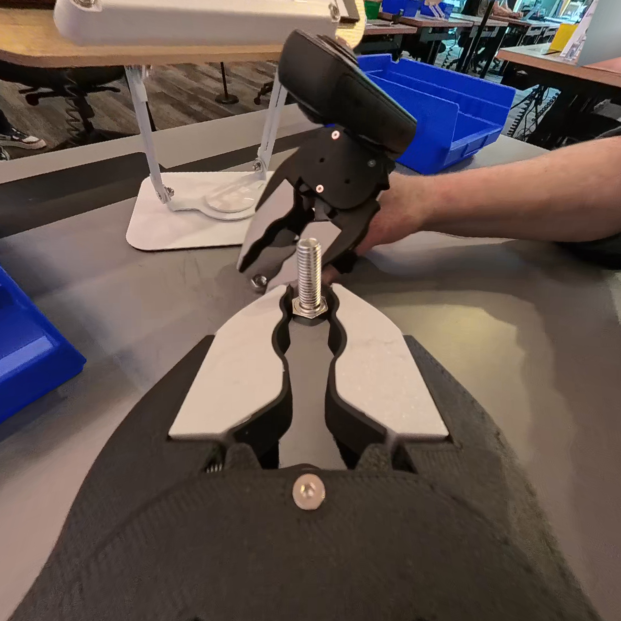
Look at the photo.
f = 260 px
What distance separates point (343,383) from the camera? A rough figure will do. Tell me briefly.

Looking through the camera, point (343,383) is about 0.07m away.

How far is it from point (233,209) over to point (509,122)? A rough figure will do. Tell me briefly.

Measured point to point, point (233,209) and point (509,122) are 3.81m apart.

Point (99,445) vs point (344,135): is the first one farther from the camera?

no

